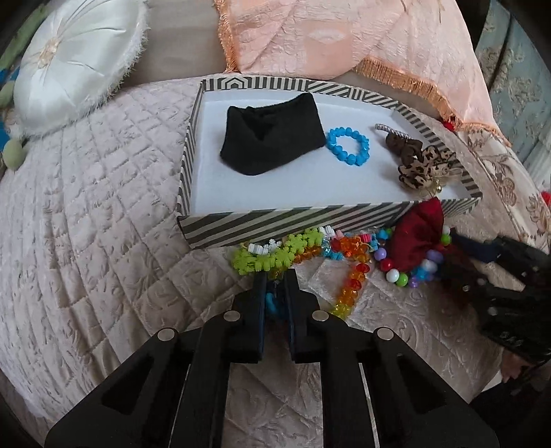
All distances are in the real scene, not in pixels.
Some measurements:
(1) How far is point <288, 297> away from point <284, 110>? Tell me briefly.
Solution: Around 14.7 centimetres, point to point.
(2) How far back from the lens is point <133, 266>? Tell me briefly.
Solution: 11.7 centimetres, roughly.
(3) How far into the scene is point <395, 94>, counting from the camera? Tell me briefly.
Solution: About 38.6 centimetres.
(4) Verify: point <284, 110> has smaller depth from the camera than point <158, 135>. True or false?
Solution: true
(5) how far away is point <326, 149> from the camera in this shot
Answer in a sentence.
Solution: It's roughly 20.6 centimetres from the lens.
